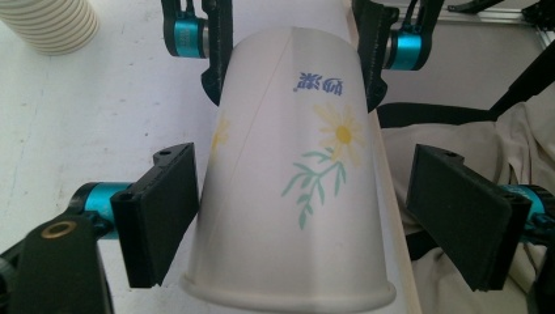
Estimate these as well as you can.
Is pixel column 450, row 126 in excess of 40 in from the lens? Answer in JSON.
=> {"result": false}
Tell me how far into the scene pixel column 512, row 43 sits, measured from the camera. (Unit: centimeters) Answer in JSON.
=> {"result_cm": 113.5}
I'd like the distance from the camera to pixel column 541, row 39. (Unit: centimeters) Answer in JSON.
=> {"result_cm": 114.8}
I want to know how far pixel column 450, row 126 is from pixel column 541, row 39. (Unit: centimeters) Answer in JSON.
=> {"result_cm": 115.8}
